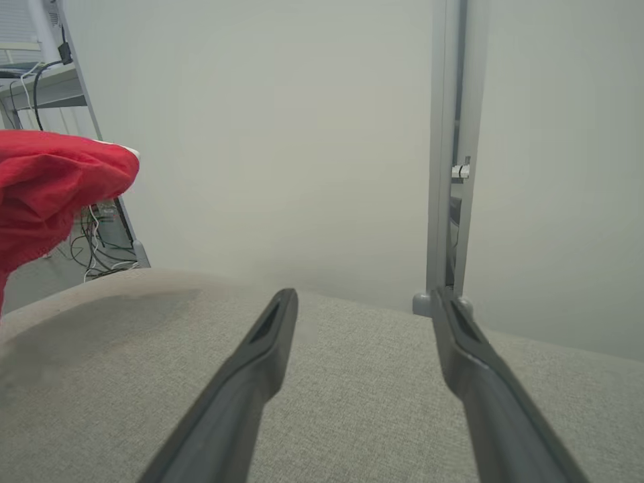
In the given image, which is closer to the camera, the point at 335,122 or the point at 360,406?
the point at 360,406

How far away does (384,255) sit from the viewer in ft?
2.122

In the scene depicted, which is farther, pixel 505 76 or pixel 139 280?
pixel 139 280

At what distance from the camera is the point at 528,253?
50.4 cm

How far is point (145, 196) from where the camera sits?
103.5cm

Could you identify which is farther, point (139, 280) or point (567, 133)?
point (139, 280)

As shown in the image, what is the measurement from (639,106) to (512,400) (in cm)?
51.1

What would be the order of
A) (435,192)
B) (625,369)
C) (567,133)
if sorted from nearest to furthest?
(625,369) → (567,133) → (435,192)

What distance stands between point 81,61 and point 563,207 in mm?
1197

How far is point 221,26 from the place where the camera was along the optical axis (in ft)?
2.220

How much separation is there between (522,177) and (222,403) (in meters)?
0.534

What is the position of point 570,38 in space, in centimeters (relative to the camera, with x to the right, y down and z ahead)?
(31.0, -25.6, 39.3)

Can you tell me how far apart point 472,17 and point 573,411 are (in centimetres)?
49.4

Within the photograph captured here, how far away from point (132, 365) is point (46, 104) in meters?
1.346

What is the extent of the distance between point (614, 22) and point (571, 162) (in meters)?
0.166

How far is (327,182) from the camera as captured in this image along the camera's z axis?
662 millimetres

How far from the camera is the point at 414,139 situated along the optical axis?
0.541 m

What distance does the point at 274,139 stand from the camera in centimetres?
70.0

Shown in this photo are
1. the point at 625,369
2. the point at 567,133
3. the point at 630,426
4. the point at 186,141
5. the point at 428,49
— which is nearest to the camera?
the point at 630,426

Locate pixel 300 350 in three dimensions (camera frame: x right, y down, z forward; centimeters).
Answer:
(-2.0, 10.1, 30.6)

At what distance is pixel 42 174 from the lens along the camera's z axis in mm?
307

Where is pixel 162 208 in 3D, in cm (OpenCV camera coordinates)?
(-45.0, -9.2, 100.6)

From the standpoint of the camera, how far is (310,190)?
2.272ft
